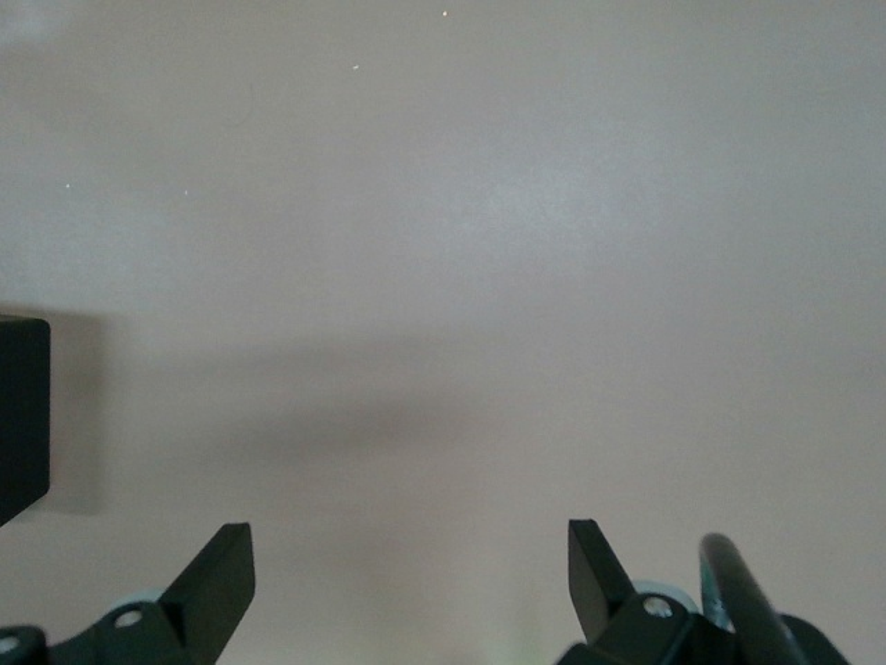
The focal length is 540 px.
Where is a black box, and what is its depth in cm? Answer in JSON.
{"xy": [22, 335], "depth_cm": 58.1}
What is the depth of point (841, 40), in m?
0.577
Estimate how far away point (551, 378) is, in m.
0.637
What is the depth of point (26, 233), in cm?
62.6
